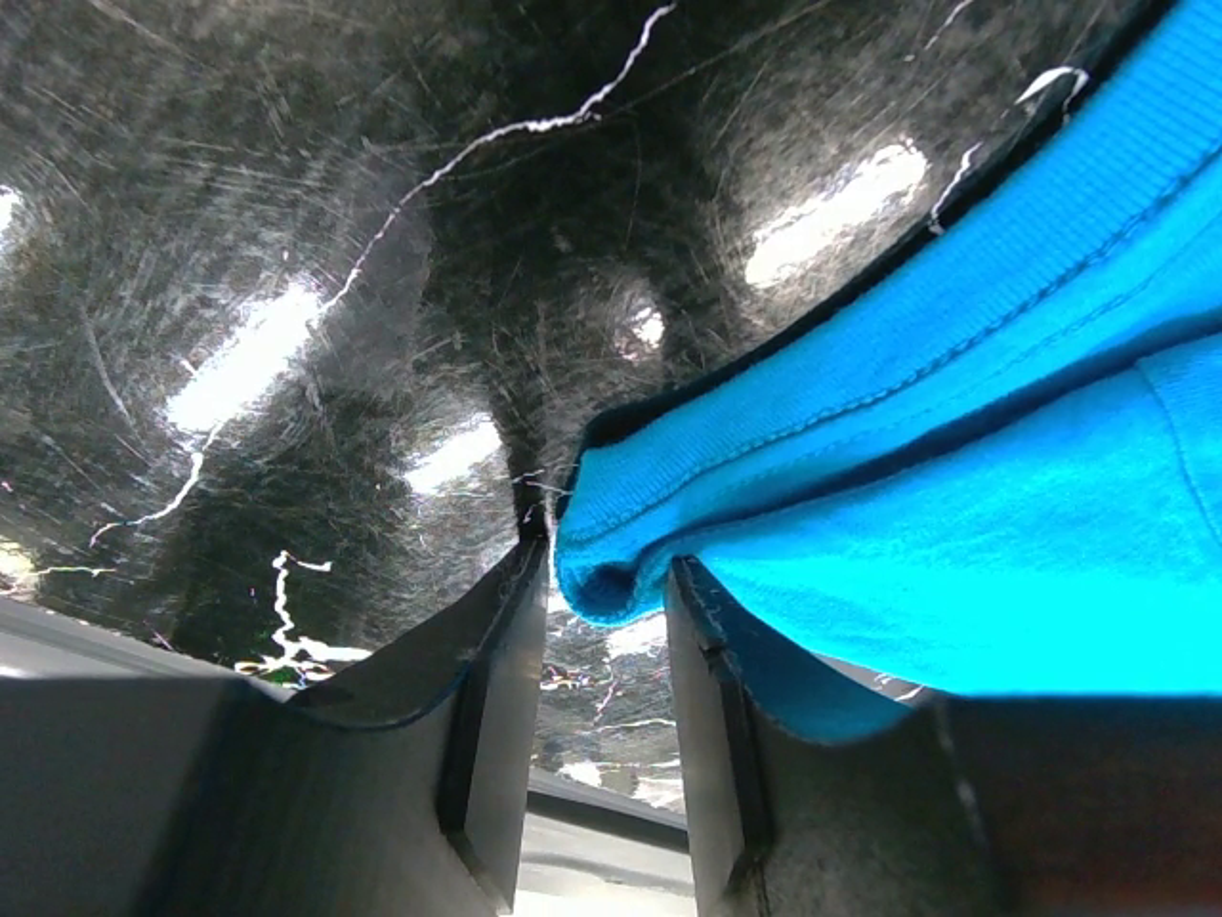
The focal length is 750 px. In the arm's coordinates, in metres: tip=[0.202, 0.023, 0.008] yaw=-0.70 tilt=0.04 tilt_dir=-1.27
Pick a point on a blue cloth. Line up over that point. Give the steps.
Blue cloth: pixel (1037, 554)
Where the gripper would land: (604, 562)
Offset right in the image ≈ 0.073 m
Offset up in the image ≈ 0.022 m
Image right, in the arm's axes = (cos(yaw), sin(yaw)) = (cos(-0.70), sin(-0.70)) = (0.765, -0.644)
Image up, in the arm's axes = (-sin(yaw), cos(yaw)) = (0.644, 0.765)
Move = offset right × image right + offset up × image up = 0.073 × (0.765, -0.644) + 0.022 × (0.644, 0.765) = (0.070, -0.030) m
Goal = tip + move = (0.202, 0.023) + (0.070, -0.030) = (0.272, -0.007) m
Length of the move = √(0.070² + (-0.030)²) = 0.076 m
Lined up already (within 0.02 m)? 0.076 ≥ 0.02, so no
